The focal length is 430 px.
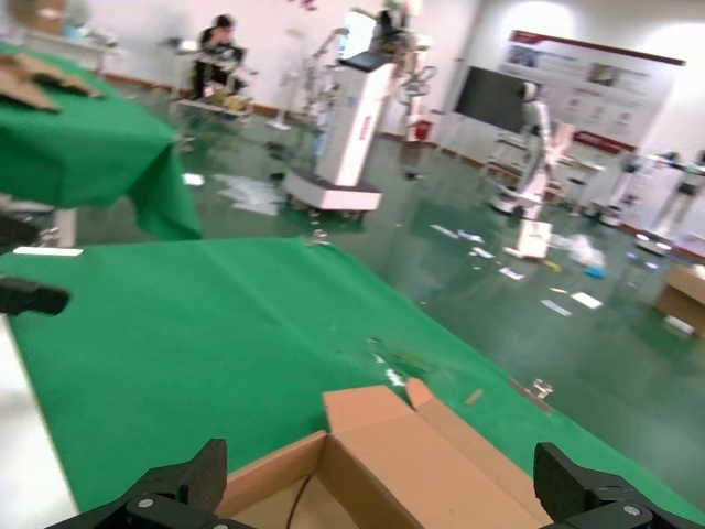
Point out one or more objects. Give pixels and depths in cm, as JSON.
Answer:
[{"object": "box lid", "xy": [441, 462], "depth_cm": 46.1}]

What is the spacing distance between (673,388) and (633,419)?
65.3 centimetres

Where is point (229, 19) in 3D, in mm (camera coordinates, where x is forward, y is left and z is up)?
(4954, 1450, 2873)

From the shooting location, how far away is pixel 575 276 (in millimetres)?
3805

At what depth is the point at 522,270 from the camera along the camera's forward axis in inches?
141.23

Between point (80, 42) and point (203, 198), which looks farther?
point (80, 42)

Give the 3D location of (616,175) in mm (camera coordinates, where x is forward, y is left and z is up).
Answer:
(5660, -3459, 1211)

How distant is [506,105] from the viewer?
6027 millimetres

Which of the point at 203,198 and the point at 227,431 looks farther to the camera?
the point at 203,198

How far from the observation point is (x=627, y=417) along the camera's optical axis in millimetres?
2146

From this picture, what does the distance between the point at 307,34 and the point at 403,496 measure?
609.9 cm

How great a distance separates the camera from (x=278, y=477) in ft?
1.26

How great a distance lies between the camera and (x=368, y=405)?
48.8 centimetres

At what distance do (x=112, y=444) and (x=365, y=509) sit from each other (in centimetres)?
23.3

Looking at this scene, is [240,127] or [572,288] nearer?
[572,288]

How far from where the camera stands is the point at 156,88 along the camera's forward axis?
522.5 cm

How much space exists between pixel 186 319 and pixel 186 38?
5591 mm

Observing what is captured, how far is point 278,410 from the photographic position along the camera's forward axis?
482 millimetres
